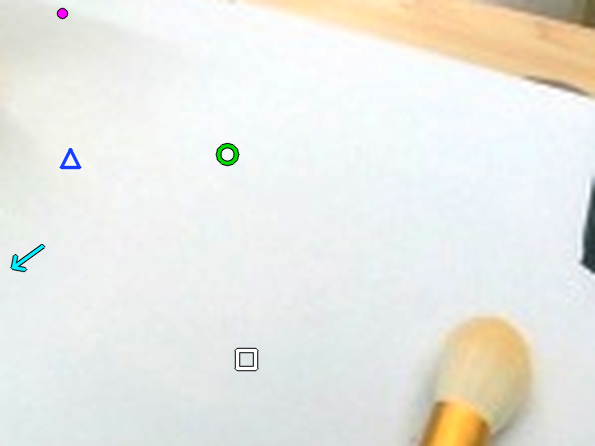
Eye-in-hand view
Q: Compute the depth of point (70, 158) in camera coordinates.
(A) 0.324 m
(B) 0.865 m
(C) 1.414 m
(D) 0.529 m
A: A
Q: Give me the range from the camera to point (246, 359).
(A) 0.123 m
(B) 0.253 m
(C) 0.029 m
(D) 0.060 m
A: B
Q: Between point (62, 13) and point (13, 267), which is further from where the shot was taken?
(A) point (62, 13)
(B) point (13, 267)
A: A
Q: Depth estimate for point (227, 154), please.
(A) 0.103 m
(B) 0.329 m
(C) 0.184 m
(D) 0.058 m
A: B
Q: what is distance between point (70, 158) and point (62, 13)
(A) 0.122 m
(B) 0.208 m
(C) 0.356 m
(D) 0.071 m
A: A
